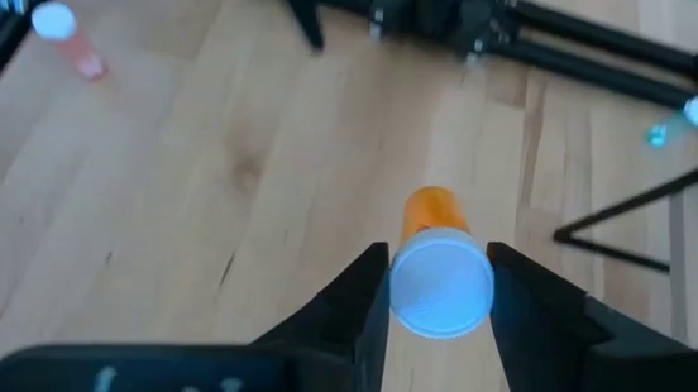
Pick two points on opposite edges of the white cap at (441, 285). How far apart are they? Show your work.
True size: about 2.6 cm
Edge pixels: (441, 228), (441, 338)
Size in pixels = 338 - 228 = 110 px
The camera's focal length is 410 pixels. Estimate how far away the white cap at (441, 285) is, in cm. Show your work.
Distance = focal length * true size / size in pixels = 410 * 2.6 / 110 = 9.7 cm
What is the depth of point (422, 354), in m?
0.329
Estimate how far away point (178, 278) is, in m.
0.315
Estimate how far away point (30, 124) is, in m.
0.334
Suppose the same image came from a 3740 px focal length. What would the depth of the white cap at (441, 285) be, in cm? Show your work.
Distance = focal length * true size / size in pixels = 3740 * 2.6 / 110 = 88.4 cm
